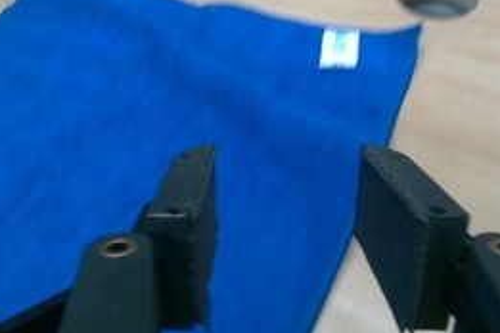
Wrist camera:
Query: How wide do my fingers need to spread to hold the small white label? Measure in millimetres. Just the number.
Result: 20
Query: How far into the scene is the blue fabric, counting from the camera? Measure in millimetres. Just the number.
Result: 224
